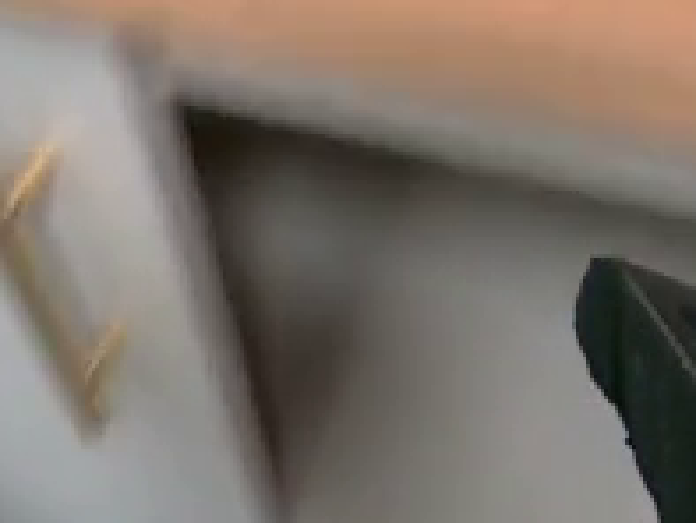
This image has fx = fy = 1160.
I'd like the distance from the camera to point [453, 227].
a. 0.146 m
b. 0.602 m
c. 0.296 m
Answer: b
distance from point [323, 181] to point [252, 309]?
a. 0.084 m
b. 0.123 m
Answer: a
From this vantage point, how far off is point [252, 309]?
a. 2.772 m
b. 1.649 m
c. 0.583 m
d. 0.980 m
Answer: c
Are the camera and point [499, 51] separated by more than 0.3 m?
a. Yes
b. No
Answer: b
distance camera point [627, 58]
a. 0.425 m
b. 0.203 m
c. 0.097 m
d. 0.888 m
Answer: b
